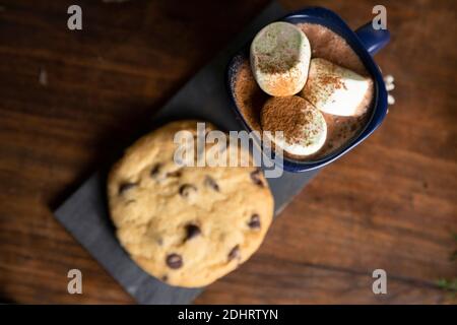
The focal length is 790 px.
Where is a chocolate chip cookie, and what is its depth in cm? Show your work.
Pixel: (187, 210)
Edges: (110, 174), (258, 247)
Size in pixels = sqrt((258 - 110)^2 + (247 - 174)^2) = 165 px
Physical size: about 9.6 cm
Distance from the camera = focal length * physical size / size in pixels = 790 * 9.6 / 165 = 46.0 cm
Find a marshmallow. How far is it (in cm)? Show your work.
Pixel: (280, 59)
Edges: (279, 21), (281, 95)
Size in pixels = sqrt((281 - 279)^2 + (95 - 21)^2) = 74 px
Physical size: about 3.9 cm
Distance from the camera = focal length * physical size / size in pixels = 790 * 3.9 / 74 = 41.6 cm
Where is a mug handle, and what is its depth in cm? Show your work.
Pixel: (373, 38)
Edges: (357, 28), (385, 45)
Size in pixels = sqrt((385 - 357)^2 + (45 - 28)^2) = 33 px
Physical size: about 1.7 cm
Distance from the camera = focal length * physical size / size in pixels = 790 * 1.7 / 33 = 40.7 cm
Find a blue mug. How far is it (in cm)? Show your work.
Pixel: (362, 48)
Edges: (295, 172), (370, 21)
Size in pixels = sqrt((370 - 295)^2 + (172 - 21)^2) = 169 px
Physical size: about 9.1 cm
Distance from the camera = focal length * physical size / size in pixels = 790 * 9.1 / 169 = 42.5 cm
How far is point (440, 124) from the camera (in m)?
0.499
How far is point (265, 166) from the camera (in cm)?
47.9
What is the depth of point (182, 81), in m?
0.486
